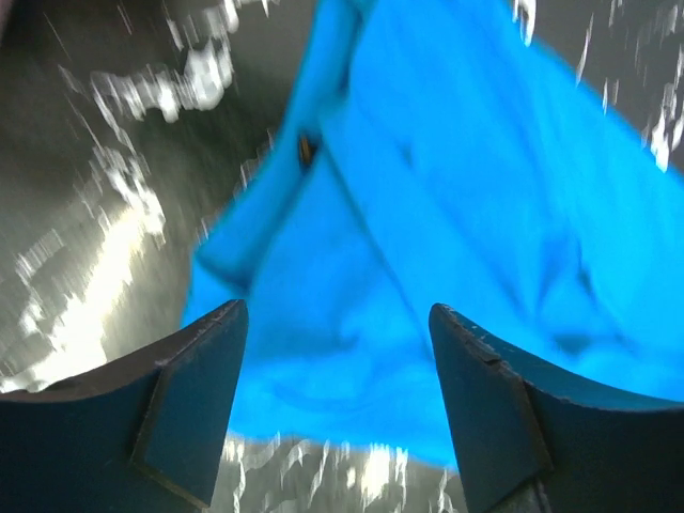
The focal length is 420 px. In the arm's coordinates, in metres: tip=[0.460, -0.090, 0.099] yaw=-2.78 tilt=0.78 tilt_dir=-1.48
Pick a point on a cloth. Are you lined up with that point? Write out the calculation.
Cloth: at (473, 184)
Going straight down, the gripper lands at: (303, 280)
Offset right in the picture ≈ 0.097 m
Offset up in the picture ≈ 0.053 m
Picture right, in the arm's axes = (cos(yaw), sin(yaw)) = (cos(-2.78), sin(-2.78)) = (-0.935, -0.354)
Picture up, in the arm's axes = (-sin(yaw), cos(yaw)) = (0.354, -0.935)
Move = offset right × picture right + offset up × picture up = 0.097 × (-0.935, -0.354) + 0.053 × (0.354, -0.935) = (-0.072, -0.084) m
Goal = tip + move = (0.460, -0.090) + (-0.072, -0.084) = (0.388, -0.174) m
Length of the move = √((-0.072)² + (-0.084)²) = 0.111 m
Lined up (within 0.02 m)? 0.111 ≥ 0.02, so no
